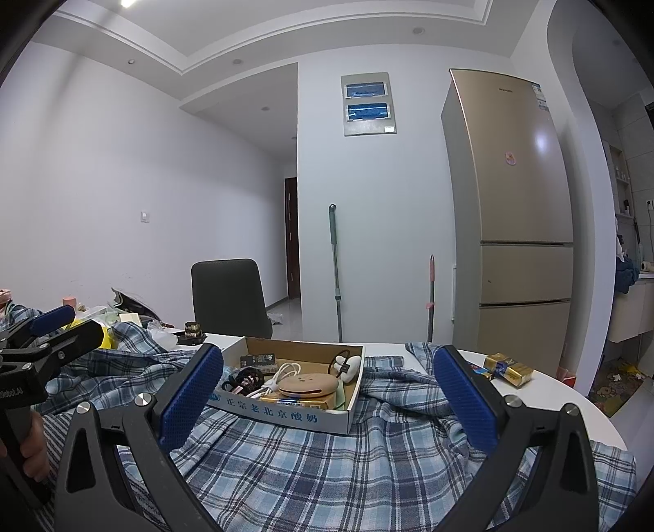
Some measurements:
Work out which of the spot at pixel [291, 199] and the gold packet located at [509, 368] is closer to the camera. Answer: The gold packet located at [509, 368].
depth of the spot at pixel [294, 263] relative to the spot at pixel [159, 200], how much more
In m, please. Answer: 2.66 m.
What's the distance from my viewpoint to the spot at pixel [485, 228], in m? Answer: 0.84 m.
How far is the spot at pixel [446, 116] from me, looking through this camera, in m? Answer: 1.09 m.
Along the viewing direction, how far away is the spot at pixel [117, 198], in m? Answer: 1.34 m.
I'd like to know the distance between the spot at pixel [159, 200] and the gold packet located at [509, 368]. In m, please. Answer: 2.42 m.
